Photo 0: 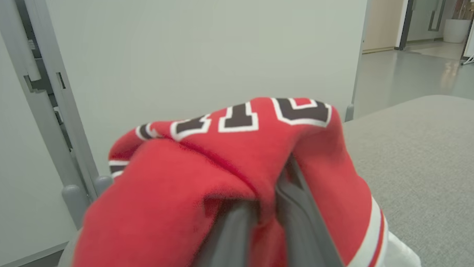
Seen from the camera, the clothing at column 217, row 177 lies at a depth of 0.081m.
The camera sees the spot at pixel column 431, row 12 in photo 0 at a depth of 3.737m.
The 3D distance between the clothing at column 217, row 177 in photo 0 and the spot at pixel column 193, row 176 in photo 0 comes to 0.008m.
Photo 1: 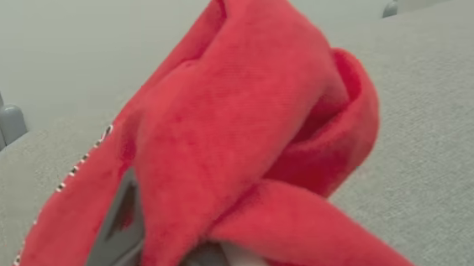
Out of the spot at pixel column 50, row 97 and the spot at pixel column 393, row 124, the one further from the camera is the spot at pixel column 50, row 97.
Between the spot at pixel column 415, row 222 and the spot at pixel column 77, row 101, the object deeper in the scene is the spot at pixel column 77, row 101.
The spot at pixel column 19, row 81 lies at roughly 0.674m from the camera.
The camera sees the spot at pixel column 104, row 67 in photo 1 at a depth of 0.760m.
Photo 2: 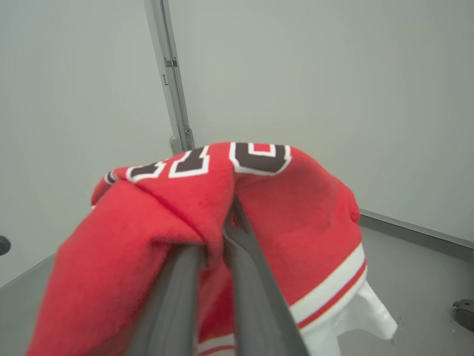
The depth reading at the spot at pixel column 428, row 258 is 0.707m.
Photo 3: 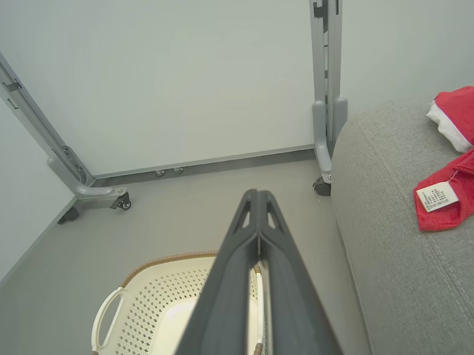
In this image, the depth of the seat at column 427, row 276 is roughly 0.222m.
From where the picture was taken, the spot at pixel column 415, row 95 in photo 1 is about 0.424m away.
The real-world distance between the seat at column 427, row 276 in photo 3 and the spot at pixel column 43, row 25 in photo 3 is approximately 1.097m.
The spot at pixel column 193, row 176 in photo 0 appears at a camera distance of 0.081m.
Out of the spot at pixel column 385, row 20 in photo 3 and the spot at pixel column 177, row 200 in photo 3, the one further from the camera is the spot at pixel column 177, row 200 in photo 3.
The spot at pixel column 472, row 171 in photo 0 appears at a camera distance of 0.375m.
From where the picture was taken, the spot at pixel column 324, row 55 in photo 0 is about 0.912m away.
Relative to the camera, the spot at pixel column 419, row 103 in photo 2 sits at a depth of 0.585m.
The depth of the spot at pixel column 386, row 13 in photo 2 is 0.544m.
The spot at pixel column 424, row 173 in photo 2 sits 0.642m from the camera.
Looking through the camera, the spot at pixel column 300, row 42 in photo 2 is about 0.659m away.
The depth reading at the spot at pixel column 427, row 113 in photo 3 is 0.370m.
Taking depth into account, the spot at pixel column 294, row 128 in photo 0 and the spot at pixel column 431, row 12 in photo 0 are 5.113m apart.
